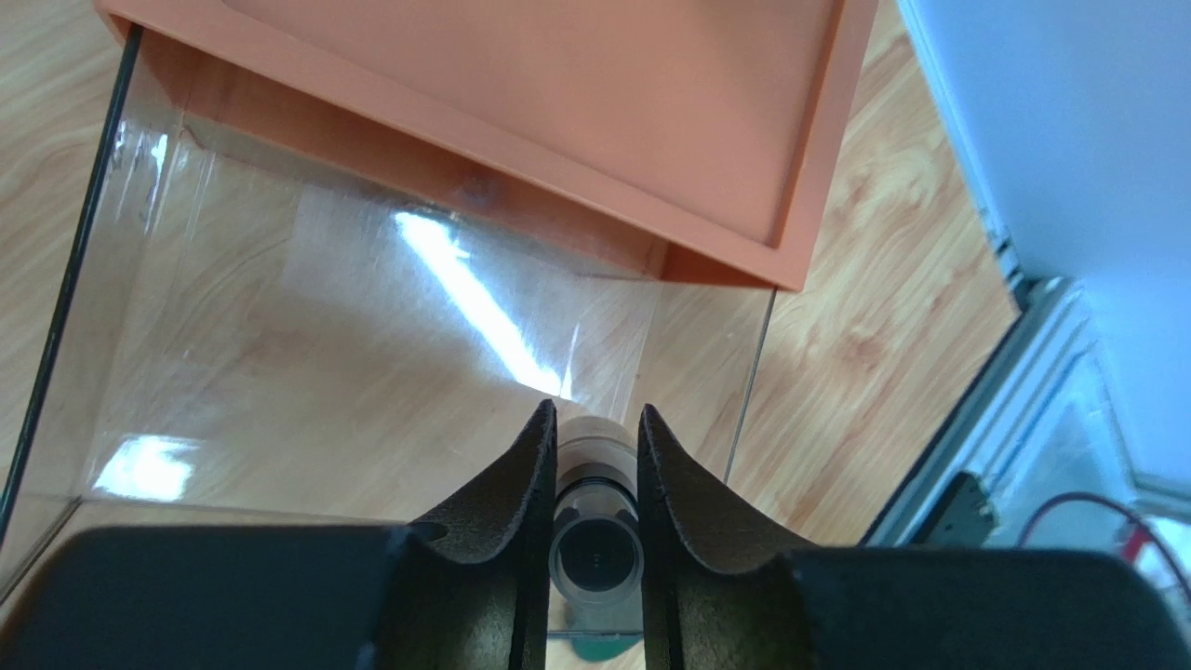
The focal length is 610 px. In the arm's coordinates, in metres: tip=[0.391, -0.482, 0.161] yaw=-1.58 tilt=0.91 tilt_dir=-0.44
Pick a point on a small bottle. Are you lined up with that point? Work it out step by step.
Small bottle: pixel (596, 548)
Where the gripper would land, going straight down: (453, 359)
Offset right in the image ≈ -0.023 m, after correcting for the viewing angle (in raw pixels, the point is right of the landing spot)
Offset up in the image ≈ -0.013 m
Image right, in the arm's axes = (cos(yaw), sin(yaw)) = (cos(-1.58), sin(-1.58)) = (-0.009, -1.000)
Image up, in the arm's axes = (-sin(yaw), cos(yaw)) = (1.000, -0.009)
Move = offset right · image right + offset up · image up = -0.023 · (-0.009, -1.000) + (-0.013) · (1.000, -0.009) = (-0.013, 0.023) m
New position = tip + move = (0.391, -0.482) + (-0.013, 0.023) = (0.378, -0.459) m
Distance to move = √((-0.013)² + 0.023²) = 0.026 m
Lined up (within 0.02 m)? 0.026 ≥ 0.02, so no
